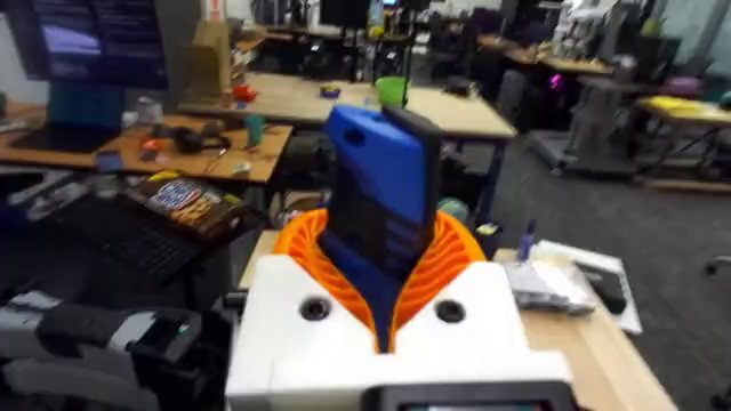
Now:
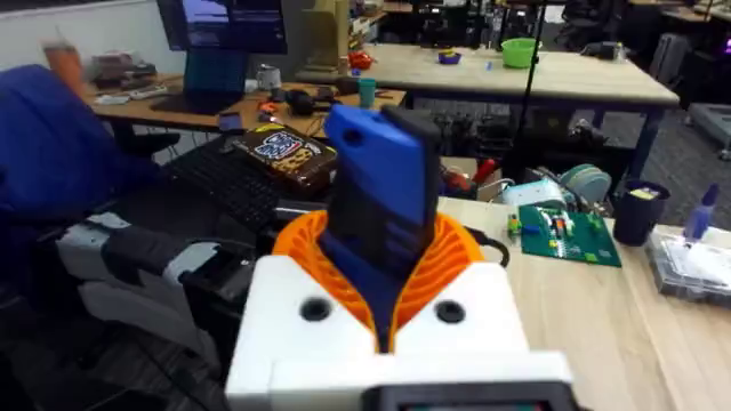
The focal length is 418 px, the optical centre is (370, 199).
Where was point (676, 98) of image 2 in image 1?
[515, 133]
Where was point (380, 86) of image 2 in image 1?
[267, 120]
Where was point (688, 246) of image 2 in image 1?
[518, 265]
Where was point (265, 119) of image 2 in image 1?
[149, 158]
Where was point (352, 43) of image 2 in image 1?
[234, 75]
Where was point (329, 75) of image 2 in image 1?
[213, 108]
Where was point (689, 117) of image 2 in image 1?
[527, 141]
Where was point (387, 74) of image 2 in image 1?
[272, 107]
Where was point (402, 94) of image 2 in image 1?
[289, 129]
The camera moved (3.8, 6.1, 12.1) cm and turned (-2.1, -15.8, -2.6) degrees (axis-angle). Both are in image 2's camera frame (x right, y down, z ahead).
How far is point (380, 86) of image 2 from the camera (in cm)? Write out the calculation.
Match in image 1: (267, 120)
Lens distortion: small
With the camera's turn undone = (267, 120) rotated by (2.1, 15.8, 2.6) degrees = (388, 104)
Shift in y = 104 - 86 = 18 px
Pixels from centre = 104 - 199 = -95 px
Depth = (focal length * move down - pixels from centre * move ahead) / shift = (418 * 6.1 - (-95) * 12.1) / 18 = (2549.8 - (-1149.5)) / 18 = 3699.3 / 18 = 205.5 cm
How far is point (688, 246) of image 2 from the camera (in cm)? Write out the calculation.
Match in image 1: (518, 265)
Lens distortion: small
With the camera's turn undone = (518, 265) rotated by (2.1, 15.8, 2.6) degrees = (661, 269)
Shift in x = 661 - 688 = -27 px
Pixels from centre = 661 - 370 = 291 px
Depth = (focal length * move right - pixels from centre * move ahead) / shift = (418 * 3.8 - 291 * 12.1) / (-27) = (1588.4 - 3521.1) / (-27) = -1932.7 / (-27) = 71.6 cm
